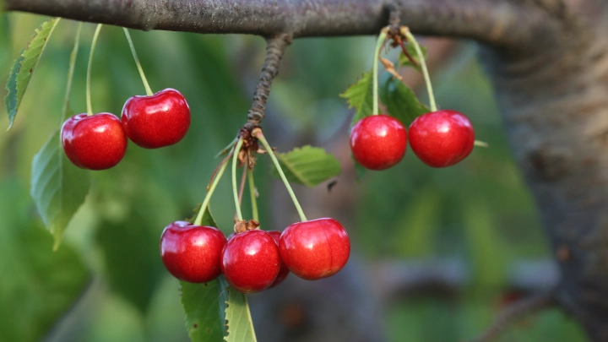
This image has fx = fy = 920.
What depth would a depth sensor at the camera report for the red cherry @ 315,248 (cm)?
Answer: 27.0 cm.
Depth of the blurred leaf @ 59,175 from the viewer (cm)?
Answer: 33.1 cm.
Seen from the camera, which is farther off, point 585,37 or the cherry stem @ 71,72?
Answer: Point 585,37.
which of point 571,140 and point 64,200 does the camera see from farther away
Answer: Point 571,140.
I'd like the distance from the camera to point 552,105. I need it in cm.
Answer: 44.2 cm.
